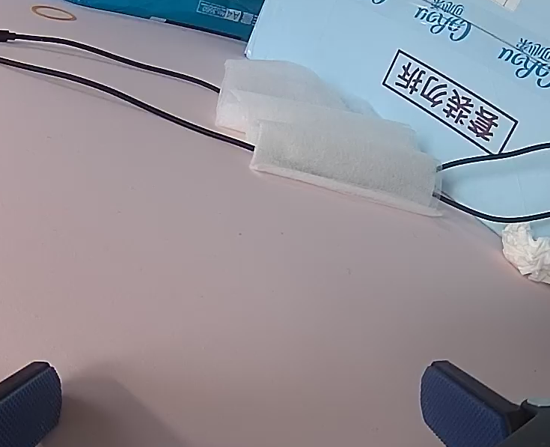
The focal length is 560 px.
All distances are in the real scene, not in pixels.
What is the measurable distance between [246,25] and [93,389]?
21.33 inches

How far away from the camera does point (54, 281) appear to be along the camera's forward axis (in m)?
0.175

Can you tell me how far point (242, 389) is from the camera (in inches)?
6.68

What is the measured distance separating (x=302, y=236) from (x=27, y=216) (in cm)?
13.1

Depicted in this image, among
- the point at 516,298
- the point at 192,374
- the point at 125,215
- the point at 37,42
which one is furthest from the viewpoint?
the point at 37,42

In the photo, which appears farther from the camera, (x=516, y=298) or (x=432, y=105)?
(x=432, y=105)

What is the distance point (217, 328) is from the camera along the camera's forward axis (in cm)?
19.0

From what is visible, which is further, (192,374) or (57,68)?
(57,68)

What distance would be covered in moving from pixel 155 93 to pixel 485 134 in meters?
0.245

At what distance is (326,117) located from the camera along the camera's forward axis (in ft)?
1.205

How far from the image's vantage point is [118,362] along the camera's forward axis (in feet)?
0.518

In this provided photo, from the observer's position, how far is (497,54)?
0.390 m

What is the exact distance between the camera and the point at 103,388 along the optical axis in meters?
0.147

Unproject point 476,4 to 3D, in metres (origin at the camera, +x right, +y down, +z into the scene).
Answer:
(0.158, -0.170, 0.394)

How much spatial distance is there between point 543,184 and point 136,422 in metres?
0.338

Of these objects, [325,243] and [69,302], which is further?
[325,243]

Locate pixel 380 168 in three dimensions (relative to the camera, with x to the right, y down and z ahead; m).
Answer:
(0.067, -0.035, 0.351)

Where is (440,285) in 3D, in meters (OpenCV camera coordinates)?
(0.088, 0.032, 0.288)

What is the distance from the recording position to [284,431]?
161mm

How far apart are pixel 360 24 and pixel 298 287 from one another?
31.4 centimetres

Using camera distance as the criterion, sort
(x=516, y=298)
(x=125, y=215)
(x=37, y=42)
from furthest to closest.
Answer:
(x=37, y=42), (x=516, y=298), (x=125, y=215)

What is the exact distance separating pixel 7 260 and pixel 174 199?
94 mm

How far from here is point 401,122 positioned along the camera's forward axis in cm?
44.9
